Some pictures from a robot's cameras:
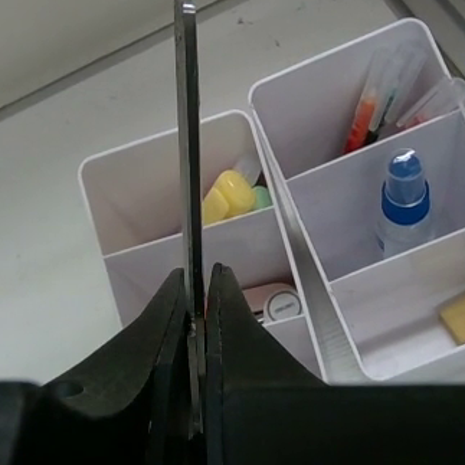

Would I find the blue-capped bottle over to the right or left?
Right
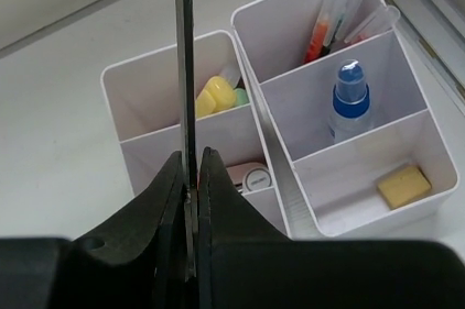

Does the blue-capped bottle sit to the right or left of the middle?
Right
